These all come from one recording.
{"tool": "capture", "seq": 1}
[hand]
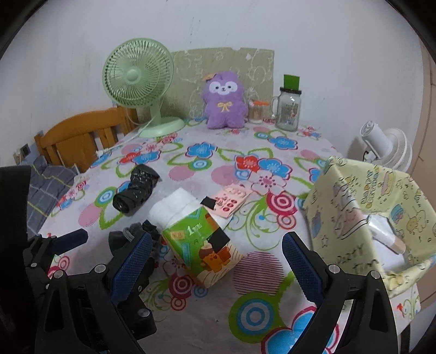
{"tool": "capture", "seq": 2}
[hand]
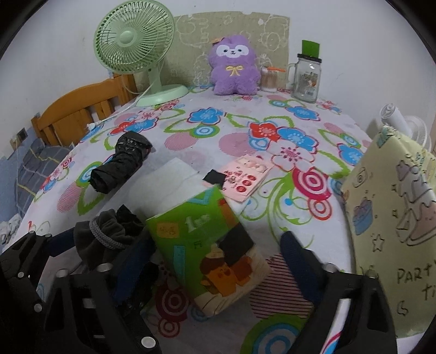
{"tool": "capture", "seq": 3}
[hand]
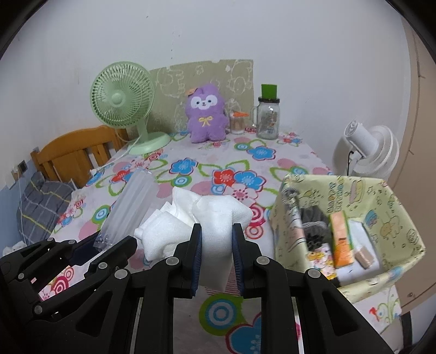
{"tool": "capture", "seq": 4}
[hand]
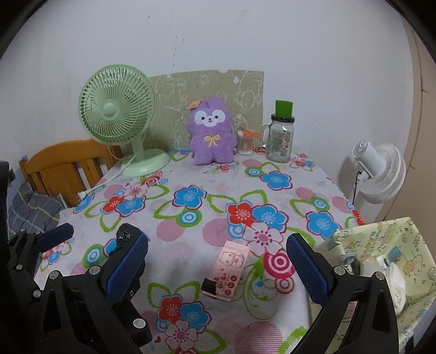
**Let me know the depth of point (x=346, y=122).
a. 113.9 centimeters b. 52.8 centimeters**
b

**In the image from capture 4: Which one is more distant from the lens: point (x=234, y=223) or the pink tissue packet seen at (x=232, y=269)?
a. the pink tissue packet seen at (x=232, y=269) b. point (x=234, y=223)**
b

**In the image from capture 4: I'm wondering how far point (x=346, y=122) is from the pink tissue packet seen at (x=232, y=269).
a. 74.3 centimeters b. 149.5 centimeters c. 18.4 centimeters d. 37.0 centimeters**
a

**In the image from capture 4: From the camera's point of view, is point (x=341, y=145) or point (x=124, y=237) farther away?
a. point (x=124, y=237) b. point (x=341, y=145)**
b

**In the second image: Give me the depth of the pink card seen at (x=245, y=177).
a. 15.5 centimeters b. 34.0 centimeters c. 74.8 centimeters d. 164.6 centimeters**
a

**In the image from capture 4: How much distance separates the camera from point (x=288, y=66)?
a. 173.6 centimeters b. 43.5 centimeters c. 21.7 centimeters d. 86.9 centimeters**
b

